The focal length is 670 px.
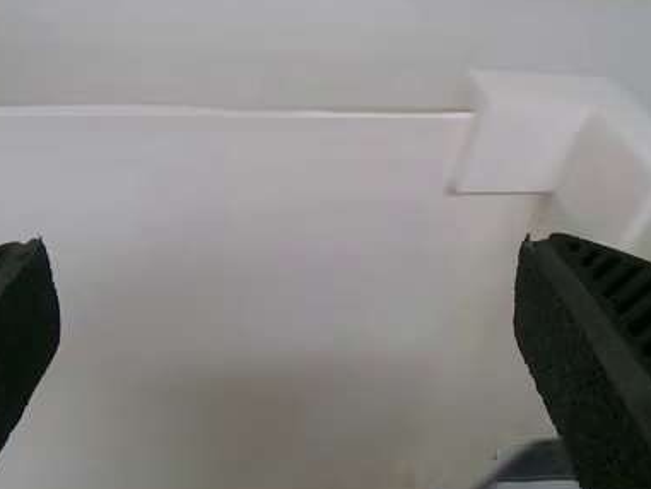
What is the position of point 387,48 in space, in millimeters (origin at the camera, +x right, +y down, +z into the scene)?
(49, -155, 523)

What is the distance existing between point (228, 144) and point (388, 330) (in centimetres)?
20.2

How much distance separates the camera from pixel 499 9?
0.524m

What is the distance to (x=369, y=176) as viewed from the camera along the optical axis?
0.377 m

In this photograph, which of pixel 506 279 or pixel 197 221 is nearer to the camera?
pixel 197 221

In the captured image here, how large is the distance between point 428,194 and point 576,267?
11.76 inches

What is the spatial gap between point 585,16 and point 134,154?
40.6 cm

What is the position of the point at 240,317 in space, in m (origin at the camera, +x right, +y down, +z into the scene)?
(-0.055, 0.046, 0.435)

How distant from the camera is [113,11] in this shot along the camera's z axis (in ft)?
1.472

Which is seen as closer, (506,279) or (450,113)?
(450,113)

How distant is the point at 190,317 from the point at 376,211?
5.30 inches

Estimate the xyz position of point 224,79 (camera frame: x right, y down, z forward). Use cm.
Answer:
(-7.6, -12.5, 50.4)

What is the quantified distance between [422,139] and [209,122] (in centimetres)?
11.7

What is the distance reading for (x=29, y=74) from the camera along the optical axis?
0.463 metres

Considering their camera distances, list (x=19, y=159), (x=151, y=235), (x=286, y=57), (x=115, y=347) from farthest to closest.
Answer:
(x=286, y=57)
(x=115, y=347)
(x=151, y=235)
(x=19, y=159)

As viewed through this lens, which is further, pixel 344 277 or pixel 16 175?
pixel 344 277

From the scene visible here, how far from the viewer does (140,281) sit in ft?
1.291

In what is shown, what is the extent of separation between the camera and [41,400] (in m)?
0.446

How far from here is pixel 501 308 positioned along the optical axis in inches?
18.79

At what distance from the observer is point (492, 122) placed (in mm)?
359

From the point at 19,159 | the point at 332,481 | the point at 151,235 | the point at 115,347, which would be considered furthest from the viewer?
the point at 332,481

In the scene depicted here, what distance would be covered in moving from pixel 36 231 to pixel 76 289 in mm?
48

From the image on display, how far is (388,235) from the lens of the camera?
0.413 m
